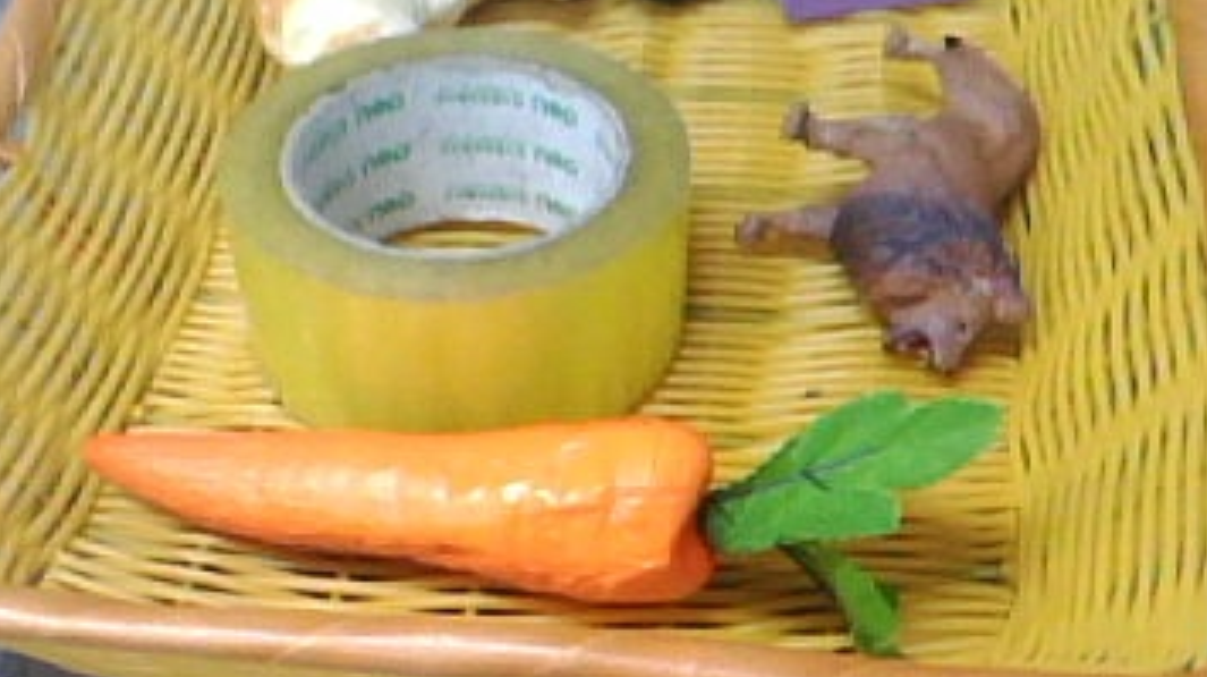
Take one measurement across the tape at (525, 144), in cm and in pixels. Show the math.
Real size ~ 10.1 cm
Edges: (229, 227), (685, 227)
Size in the image = 685 - 229 = 456 px
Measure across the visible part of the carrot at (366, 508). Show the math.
Real size ~ 11.7 cm
Edges: (164, 508), (698, 508)
Size in the image = 698 - 164 = 534 px
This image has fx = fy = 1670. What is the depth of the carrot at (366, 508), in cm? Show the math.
Depth = focal length * real size / size in the image = 1670 * 11.7 / 534 = 36.6 cm
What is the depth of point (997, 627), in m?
0.351
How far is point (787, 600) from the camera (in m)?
0.355
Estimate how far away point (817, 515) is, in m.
0.323
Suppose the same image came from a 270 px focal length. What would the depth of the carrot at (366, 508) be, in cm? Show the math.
Depth = focal length * real size / size in the image = 270 * 11.7 / 534 = 5.9 cm
